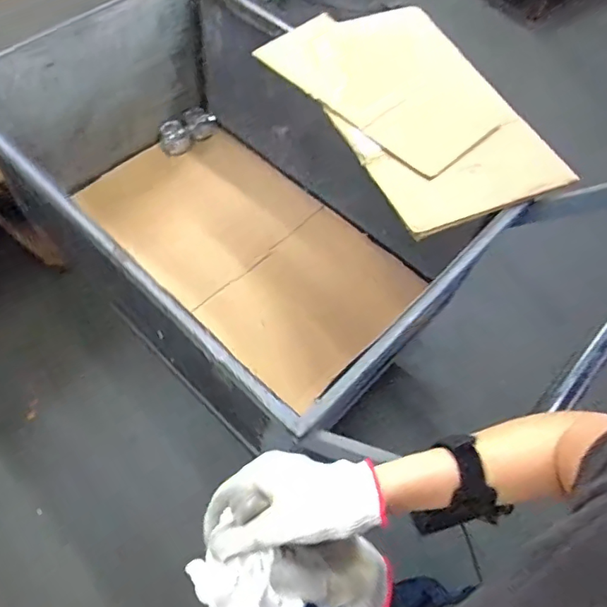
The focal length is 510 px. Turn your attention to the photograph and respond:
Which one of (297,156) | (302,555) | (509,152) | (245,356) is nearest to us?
(302,555)

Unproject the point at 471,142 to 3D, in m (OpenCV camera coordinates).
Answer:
(0.407, -0.395, 1.276)

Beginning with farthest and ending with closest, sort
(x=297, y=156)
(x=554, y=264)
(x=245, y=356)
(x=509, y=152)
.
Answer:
(x=297, y=156) → (x=245, y=356) → (x=554, y=264) → (x=509, y=152)

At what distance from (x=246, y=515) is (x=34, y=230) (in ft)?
4.47

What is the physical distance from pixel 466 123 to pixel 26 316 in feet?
4.38

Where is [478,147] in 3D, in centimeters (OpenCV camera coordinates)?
(42.2, -38.4, 127.6)

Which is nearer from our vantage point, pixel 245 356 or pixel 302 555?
pixel 302 555

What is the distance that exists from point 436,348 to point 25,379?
4.312 feet

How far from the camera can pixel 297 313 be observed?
158.5cm

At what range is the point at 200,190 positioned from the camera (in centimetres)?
171.3

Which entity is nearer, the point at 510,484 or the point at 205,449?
the point at 510,484

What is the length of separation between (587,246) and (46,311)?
1.47 m

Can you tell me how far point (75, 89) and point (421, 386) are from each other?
1.38m

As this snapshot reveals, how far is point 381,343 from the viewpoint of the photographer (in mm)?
928

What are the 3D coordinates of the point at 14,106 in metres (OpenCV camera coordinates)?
(-0.723, -0.492, 1.214)

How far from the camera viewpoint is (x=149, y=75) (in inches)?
60.53

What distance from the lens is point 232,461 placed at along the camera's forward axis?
1473 mm

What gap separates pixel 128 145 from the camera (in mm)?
1677

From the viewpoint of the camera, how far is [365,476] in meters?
0.40

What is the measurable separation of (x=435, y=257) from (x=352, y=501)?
1243 millimetres

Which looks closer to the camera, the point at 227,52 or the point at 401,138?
the point at 401,138

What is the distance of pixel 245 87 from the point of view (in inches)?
62.25

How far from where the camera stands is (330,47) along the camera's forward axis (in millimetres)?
1290
